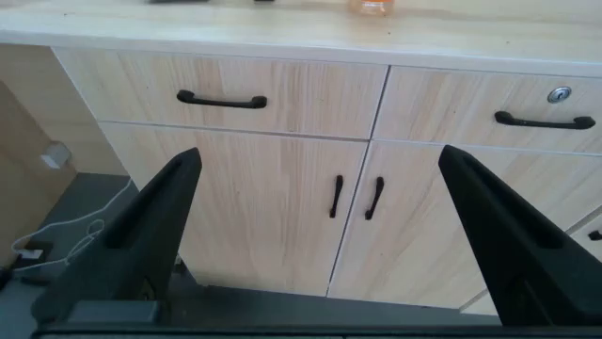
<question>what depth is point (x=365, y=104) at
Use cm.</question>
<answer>Roughly 43.2 cm</answer>
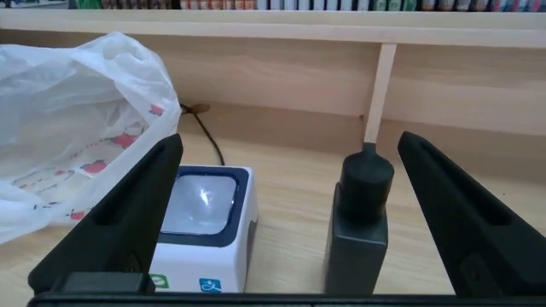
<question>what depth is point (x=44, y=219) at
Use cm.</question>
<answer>Roughly 30.6 cm</answer>
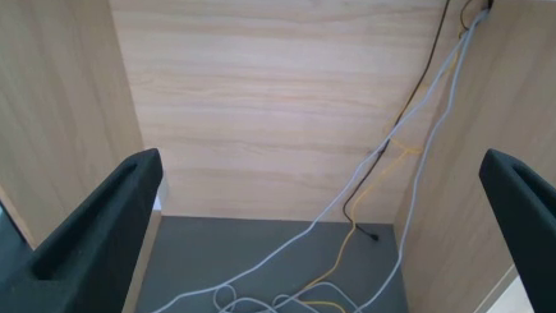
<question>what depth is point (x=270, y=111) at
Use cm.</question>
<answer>Roughly 106.8 cm</answer>
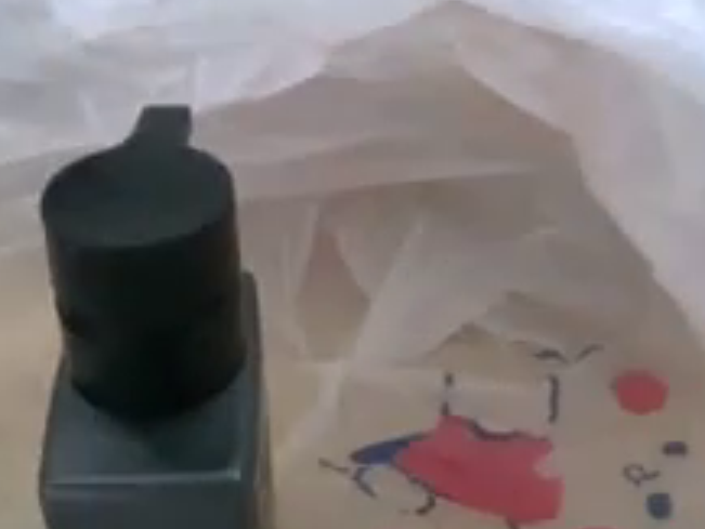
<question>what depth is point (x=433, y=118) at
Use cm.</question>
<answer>Roughly 31.8 cm</answer>
